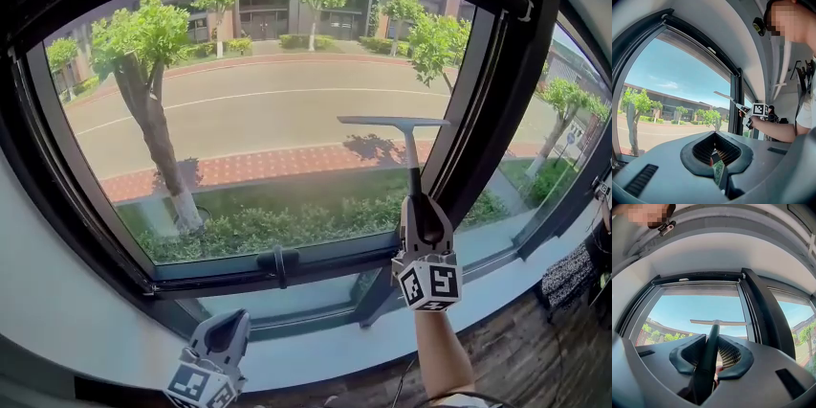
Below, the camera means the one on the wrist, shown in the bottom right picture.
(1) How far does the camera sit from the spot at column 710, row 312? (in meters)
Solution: 0.326 meters.
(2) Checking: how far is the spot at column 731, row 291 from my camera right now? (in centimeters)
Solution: 41.9 centimeters.
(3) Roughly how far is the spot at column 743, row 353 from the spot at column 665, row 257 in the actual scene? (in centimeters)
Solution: 74.7 centimeters.
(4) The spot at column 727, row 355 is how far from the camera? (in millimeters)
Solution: 76 millimeters.
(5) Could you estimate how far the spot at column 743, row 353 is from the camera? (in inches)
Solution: 2.0 inches.
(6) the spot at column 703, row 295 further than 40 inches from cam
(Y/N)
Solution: N.
